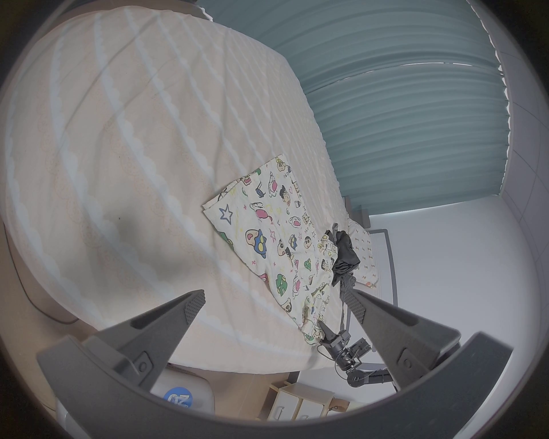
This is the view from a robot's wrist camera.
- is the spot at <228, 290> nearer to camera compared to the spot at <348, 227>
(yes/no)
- Yes.
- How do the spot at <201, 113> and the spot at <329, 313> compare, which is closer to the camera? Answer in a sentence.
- Between the spot at <201, 113> and the spot at <329, 313>, the lens is nearest to the spot at <201, 113>.
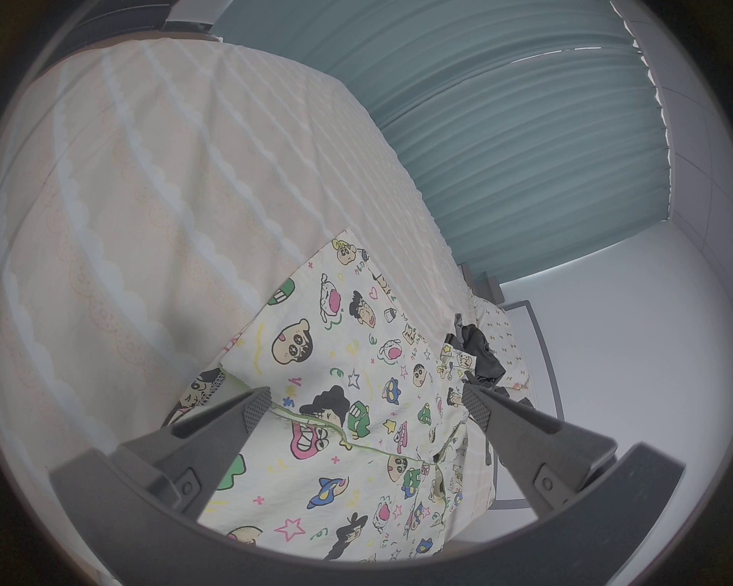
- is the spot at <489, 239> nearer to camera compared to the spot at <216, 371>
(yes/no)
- No.
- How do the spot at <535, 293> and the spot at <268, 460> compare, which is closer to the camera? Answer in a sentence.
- Between the spot at <535, 293> and the spot at <268, 460>, the lens is nearest to the spot at <268, 460>.
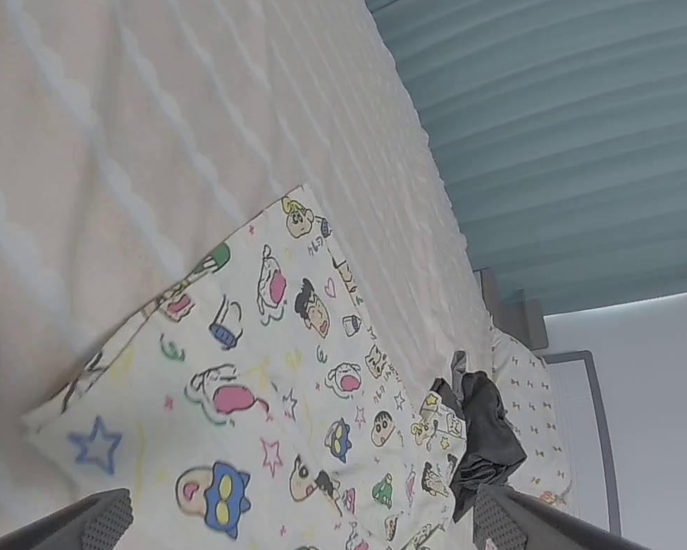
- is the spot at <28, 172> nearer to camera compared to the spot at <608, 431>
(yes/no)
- Yes.
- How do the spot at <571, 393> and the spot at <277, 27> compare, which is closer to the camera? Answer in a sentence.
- Between the spot at <571, 393> and the spot at <277, 27>, the lens is nearest to the spot at <277, 27>.
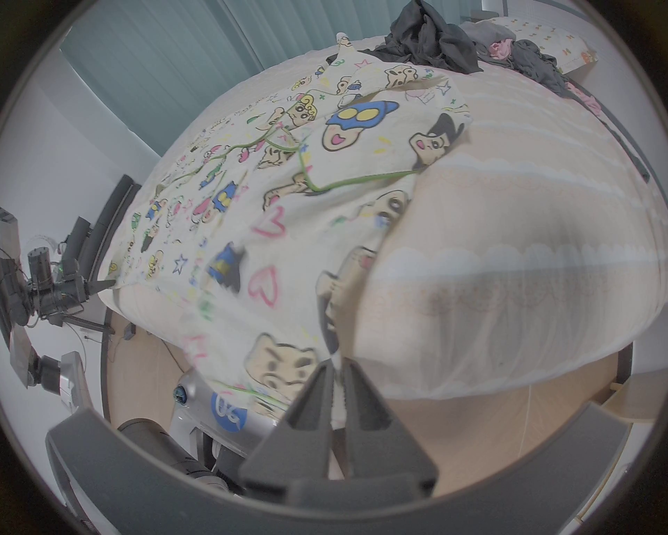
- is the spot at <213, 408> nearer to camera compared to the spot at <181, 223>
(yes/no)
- No.
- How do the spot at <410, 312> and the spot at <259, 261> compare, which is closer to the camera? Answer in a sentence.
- Between the spot at <410, 312> and the spot at <259, 261>, the lens is nearest to the spot at <410, 312>.
